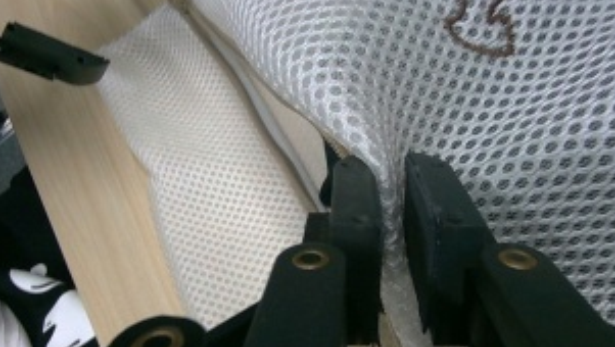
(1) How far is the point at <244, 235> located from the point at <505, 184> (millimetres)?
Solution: around 129 millimetres
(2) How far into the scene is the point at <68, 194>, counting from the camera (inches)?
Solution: around 10.9 inches
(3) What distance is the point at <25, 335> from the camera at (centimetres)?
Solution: around 27.5 centimetres
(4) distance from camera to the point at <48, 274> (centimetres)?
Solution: around 29.3 centimetres
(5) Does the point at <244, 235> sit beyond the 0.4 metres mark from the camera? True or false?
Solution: false
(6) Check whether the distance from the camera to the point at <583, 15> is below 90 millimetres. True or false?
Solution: false
